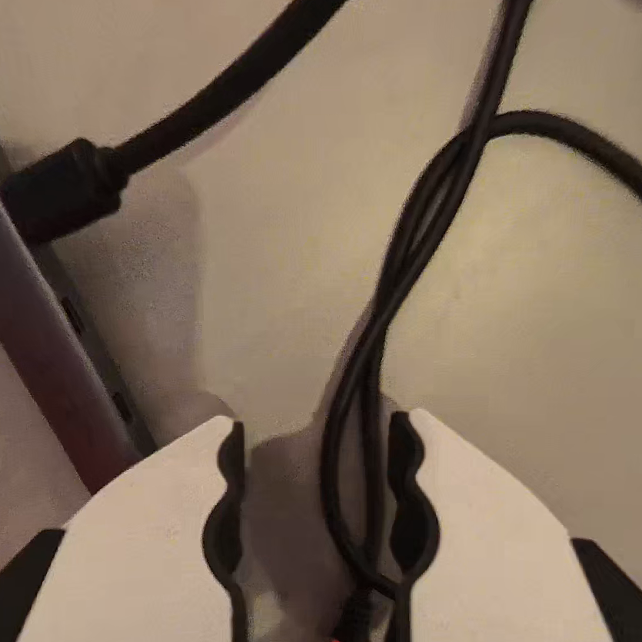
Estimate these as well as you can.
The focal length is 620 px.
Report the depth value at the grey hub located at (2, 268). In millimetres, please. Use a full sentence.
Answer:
The camera's distance to the grey hub located at (2, 268) comes out to 127 millimetres.
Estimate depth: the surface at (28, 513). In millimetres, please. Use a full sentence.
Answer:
The surface at (28, 513) has a depth from the camera of 150 millimetres.
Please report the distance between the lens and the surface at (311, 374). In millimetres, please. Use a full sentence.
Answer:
Looking through the camera, the surface at (311, 374) is about 150 millimetres away.
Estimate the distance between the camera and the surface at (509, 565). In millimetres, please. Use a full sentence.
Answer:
The surface at (509, 565) lies at roughly 82 millimetres from the camera.
